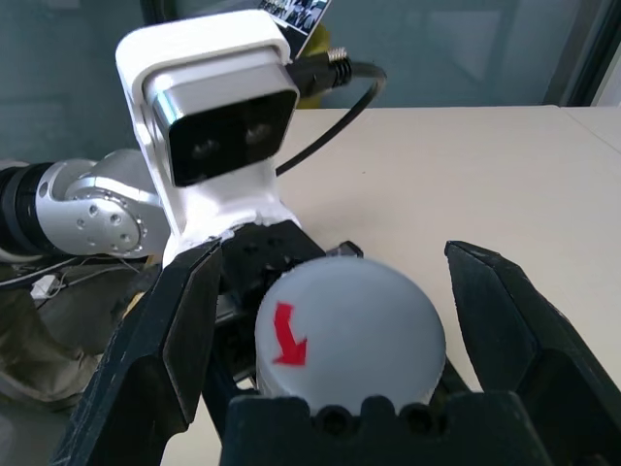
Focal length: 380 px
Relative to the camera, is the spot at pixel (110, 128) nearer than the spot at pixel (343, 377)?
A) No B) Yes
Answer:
A
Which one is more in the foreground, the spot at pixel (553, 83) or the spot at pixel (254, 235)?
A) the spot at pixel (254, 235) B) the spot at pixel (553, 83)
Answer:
A
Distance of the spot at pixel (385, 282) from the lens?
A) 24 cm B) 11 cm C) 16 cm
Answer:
B
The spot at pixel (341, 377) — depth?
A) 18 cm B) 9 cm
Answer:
B
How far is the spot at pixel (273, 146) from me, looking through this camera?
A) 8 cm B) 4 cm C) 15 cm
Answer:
C
